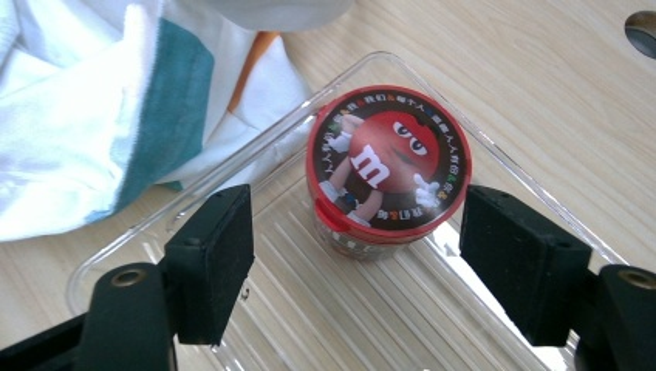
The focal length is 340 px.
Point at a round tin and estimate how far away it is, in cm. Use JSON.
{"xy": [389, 166], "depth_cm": 10.2}
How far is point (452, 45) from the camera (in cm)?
24.9
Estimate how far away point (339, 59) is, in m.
0.242
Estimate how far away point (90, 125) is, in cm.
16.6
